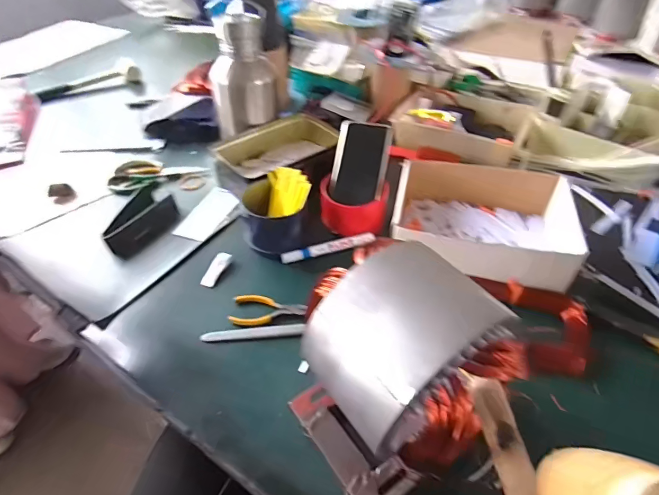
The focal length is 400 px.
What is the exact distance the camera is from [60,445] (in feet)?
3.806

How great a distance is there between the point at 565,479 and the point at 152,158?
870mm

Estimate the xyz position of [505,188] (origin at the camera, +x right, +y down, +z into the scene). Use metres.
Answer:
(0.309, -0.104, 0.708)

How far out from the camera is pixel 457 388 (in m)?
0.273

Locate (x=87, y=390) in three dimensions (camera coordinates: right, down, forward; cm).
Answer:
(-75.2, 44.4, 125.1)

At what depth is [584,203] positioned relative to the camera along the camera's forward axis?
0.694 meters

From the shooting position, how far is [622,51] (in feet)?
3.493

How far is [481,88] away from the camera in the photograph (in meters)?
0.914

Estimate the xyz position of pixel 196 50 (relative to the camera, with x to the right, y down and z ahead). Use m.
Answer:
(-0.553, -0.814, 1.668)

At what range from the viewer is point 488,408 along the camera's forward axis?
33.3cm

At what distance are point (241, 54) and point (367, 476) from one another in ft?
2.271

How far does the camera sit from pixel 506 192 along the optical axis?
0.708 m

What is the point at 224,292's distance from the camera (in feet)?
1.888

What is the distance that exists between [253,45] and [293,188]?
1.006 feet

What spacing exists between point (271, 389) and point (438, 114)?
58.1 cm

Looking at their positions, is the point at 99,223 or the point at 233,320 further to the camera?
the point at 99,223

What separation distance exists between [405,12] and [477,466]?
0.781 m

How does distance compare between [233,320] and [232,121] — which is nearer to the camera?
[233,320]

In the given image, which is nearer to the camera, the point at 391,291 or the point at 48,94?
the point at 391,291

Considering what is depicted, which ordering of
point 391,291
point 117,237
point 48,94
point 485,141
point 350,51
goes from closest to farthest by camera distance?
1. point 391,291
2. point 117,237
3. point 485,141
4. point 350,51
5. point 48,94

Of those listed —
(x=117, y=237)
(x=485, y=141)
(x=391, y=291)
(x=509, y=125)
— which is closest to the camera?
(x=391, y=291)

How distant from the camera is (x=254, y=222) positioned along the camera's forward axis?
1.986ft

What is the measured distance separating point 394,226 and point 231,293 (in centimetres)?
24.9
